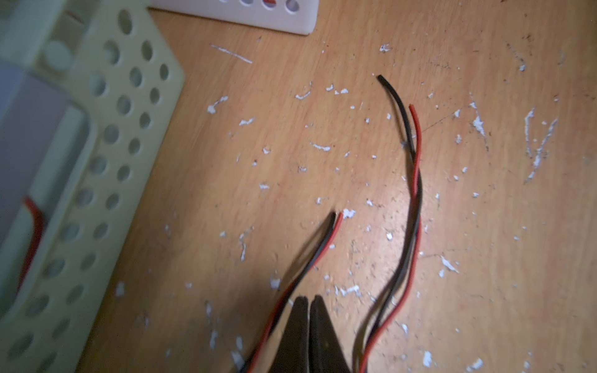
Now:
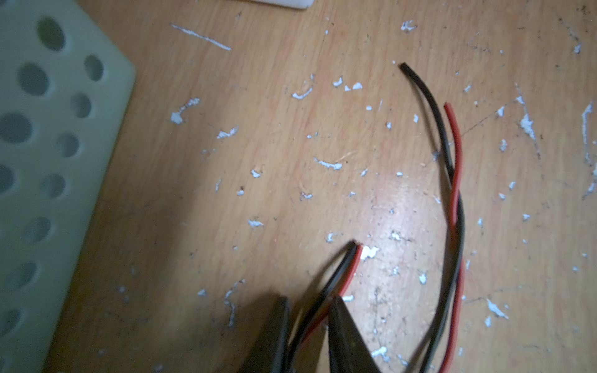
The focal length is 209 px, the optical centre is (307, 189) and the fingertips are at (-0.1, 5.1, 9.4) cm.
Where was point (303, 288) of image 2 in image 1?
[297, 236]
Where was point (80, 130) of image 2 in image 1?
[152, 111]
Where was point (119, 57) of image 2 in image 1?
[177, 65]
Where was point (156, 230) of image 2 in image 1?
[193, 187]
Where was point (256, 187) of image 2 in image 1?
[265, 161]
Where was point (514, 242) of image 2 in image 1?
[465, 214]
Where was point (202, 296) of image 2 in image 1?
[222, 236]
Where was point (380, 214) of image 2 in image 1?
[358, 185]
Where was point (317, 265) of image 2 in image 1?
[308, 220]
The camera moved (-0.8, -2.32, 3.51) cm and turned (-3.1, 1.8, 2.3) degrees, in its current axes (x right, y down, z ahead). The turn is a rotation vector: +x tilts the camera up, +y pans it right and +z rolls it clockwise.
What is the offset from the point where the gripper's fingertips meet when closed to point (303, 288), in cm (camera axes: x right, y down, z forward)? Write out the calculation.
In image 1: (297, 236)
Lens distortion: small
Corrected for the turn = (297, 236) rotated by (3.1, -1.8, -2.3) degrees = (292, 225)
Shift in y = 225 − 288 = -63 px
Pixels from centre = 225 − 189 = 36 px
Depth = (focal length × move down − pixels from centre × move ahead) / shift = (209 × (-2.32) − 36 × 3.51) / (-63) = (-484.88 − 126.36) / (-63) = -611.24 / (-63) = 9.7 cm
Right of the camera ≈ -0.2 cm
Down from the camera ≈ 4.3 cm
From the fingertips = (right, down, depth) − fingertips = (-0.2, 4.3, 9.7) − (-0.1, 5.1, 9.4) = (-0.1, -0.8, 0.3) cm
Would the fingertips close on that exact spot? maybe
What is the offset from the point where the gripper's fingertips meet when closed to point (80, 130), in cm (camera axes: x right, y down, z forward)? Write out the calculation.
In image 1: (152, 111)
Lens distortion: small
Corrected for the turn = (152, 111) rotated by (3.1, -1.8, -2.3) degrees = (135, 102)
Shift in x = 135 − 80 = 55 px
Pixels from centre = 135 − 307 = -172 px
Depth = (focal length × move right − pixels from centre × move ahead) / shift = (209 × (-0.8) − (-172) × 3.51) / 55 = (-167.2 − (-603.72)) / 55 = 436.52 / 55 = 7.9 cm
Right of the camera ≈ -8.6 cm
Down from the camera ≈ -2.1 cm
From the fingertips = (right, down, depth) − fingertips = (-8.6, -2.1, 7.9) − (-0.1, 5.1, 9.4) = (-8.5, -7.2, -1.5) cm
Would the fingertips close on that exact spot? no
